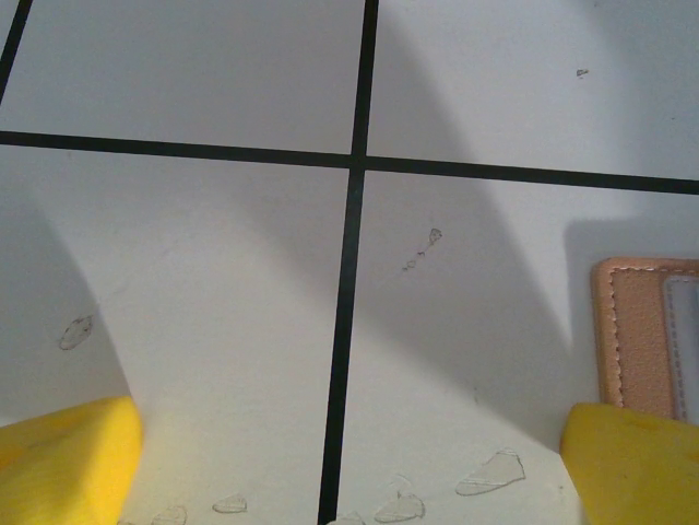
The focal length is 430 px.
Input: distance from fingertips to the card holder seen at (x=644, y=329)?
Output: 6.8 cm
